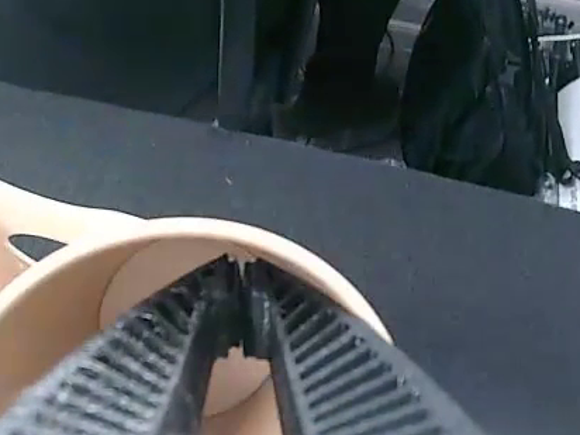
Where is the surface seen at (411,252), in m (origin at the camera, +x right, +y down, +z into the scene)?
(0.069, 0.020, 0.370)

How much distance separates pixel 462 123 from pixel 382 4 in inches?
7.49

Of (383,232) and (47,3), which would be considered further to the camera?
(47,3)

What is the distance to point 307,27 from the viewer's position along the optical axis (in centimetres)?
67.3

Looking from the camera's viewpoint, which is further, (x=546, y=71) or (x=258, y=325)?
(x=546, y=71)

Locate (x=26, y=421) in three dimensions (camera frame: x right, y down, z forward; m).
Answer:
(-0.035, 0.027, 0.087)

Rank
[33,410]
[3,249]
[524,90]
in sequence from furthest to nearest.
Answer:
[524,90] > [3,249] > [33,410]

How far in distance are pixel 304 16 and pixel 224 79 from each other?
5.01 inches

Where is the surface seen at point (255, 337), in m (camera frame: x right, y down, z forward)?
(-0.007, 0.022, 0.122)

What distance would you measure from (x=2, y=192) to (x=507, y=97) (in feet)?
2.262

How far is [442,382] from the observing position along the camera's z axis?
33.8cm

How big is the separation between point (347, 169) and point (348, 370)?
29.7cm

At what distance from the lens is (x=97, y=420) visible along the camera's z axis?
0.089 m

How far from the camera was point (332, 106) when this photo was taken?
0.936 meters

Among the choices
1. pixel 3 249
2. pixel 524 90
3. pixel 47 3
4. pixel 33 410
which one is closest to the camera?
pixel 33 410

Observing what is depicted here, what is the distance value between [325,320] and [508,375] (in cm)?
26.1

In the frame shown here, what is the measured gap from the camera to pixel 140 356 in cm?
10.1

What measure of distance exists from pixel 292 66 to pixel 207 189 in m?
0.365

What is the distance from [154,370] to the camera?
9.9 centimetres

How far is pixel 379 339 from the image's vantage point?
10.6 cm

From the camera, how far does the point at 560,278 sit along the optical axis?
1.203 ft

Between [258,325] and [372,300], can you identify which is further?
[372,300]

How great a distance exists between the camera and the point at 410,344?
34.6 cm
